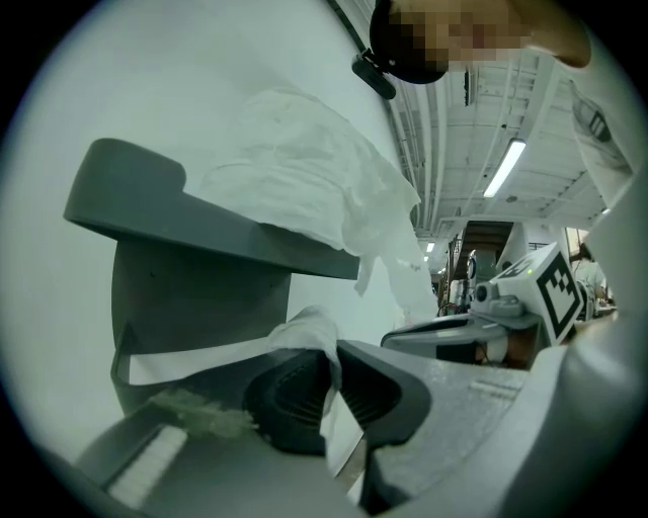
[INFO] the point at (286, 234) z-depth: 6.2 cm.
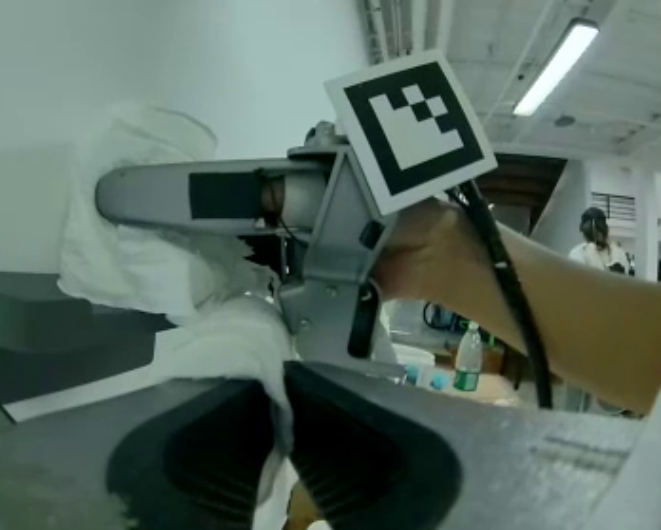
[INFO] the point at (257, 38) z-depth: 32.1 cm.
